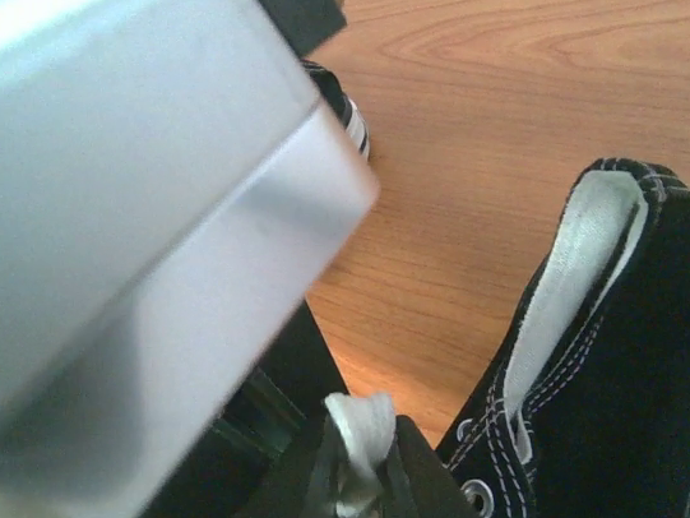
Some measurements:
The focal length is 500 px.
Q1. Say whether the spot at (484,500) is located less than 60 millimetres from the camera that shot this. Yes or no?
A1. no

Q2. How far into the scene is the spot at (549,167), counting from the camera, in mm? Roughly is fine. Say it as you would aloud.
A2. two hundred fourteen millimetres

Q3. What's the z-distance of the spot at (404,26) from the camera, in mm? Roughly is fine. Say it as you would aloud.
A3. two hundred ninety-seven millimetres

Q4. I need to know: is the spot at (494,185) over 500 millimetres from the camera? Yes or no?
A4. no

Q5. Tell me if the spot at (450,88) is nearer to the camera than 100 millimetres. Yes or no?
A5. no

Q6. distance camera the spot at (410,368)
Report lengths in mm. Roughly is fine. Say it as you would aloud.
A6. two hundred five millimetres

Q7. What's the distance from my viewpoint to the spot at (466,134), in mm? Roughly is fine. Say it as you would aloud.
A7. two hundred forty-three millimetres

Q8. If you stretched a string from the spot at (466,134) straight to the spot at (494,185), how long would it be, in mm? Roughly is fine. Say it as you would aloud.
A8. thirty-five millimetres

